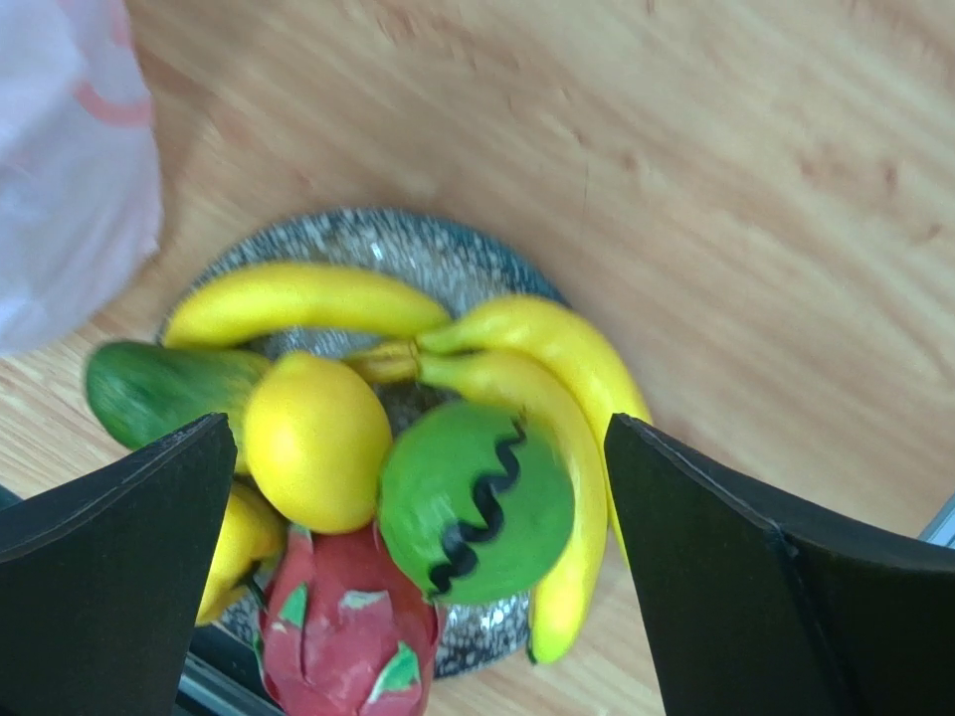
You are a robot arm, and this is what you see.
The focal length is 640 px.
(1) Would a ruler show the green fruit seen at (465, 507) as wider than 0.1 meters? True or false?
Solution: False.
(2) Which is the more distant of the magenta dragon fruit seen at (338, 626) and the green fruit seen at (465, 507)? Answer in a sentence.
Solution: For the magenta dragon fruit seen at (338, 626) versus the green fruit seen at (465, 507), the deeper object is the magenta dragon fruit.
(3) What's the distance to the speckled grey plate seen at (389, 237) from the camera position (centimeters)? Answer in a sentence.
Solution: From the viewpoint of this photo, the speckled grey plate seen at (389, 237) is 34.8 centimeters away.
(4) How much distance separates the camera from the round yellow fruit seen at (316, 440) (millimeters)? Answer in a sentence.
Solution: The depth of the round yellow fruit seen at (316, 440) is 272 millimeters.
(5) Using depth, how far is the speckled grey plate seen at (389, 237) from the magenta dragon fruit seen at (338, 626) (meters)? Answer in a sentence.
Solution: Between the speckled grey plate seen at (389, 237) and the magenta dragon fruit seen at (338, 626), the distance is 0.197 meters.
